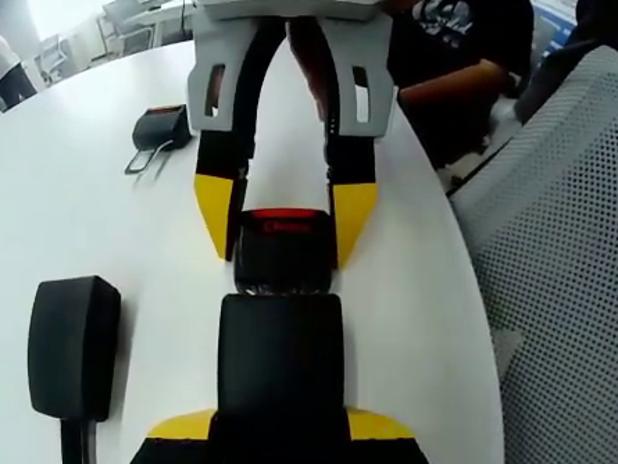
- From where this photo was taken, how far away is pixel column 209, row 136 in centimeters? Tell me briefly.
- That's 13.1 cm.
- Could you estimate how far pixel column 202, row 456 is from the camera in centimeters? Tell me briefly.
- Pixel column 202, row 456 sits about 6.1 cm away.
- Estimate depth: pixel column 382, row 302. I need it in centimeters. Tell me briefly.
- It's about 15.0 cm away.
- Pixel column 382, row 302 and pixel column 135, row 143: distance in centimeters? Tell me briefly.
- That's roughly 22.8 cm.
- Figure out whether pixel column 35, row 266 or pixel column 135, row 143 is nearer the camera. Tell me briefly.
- Pretty sure it's pixel column 35, row 266.
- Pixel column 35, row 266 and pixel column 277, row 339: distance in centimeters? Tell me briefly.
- 20.0 cm
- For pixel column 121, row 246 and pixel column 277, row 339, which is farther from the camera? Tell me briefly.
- pixel column 121, row 246
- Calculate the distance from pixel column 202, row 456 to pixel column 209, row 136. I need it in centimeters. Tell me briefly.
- They're about 13.2 cm apart.
